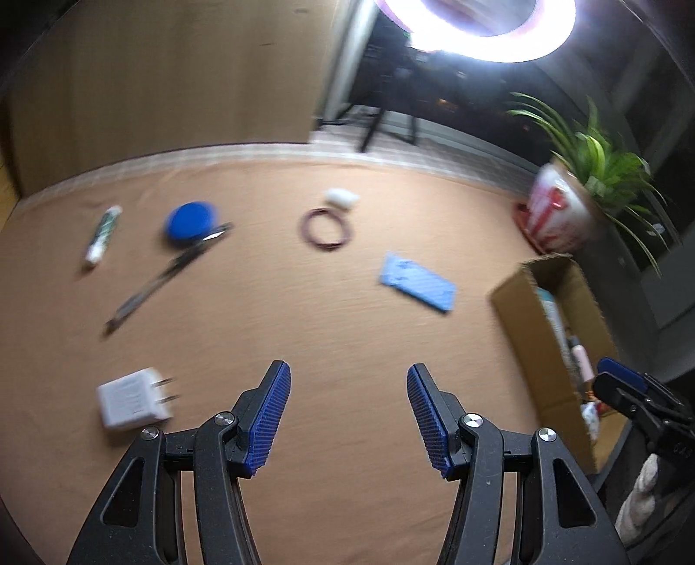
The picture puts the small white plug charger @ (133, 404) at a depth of 12 cm.
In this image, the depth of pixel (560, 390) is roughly 19 cm.
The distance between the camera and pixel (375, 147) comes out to 39 cm.
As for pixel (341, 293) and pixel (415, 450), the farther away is pixel (341, 293).
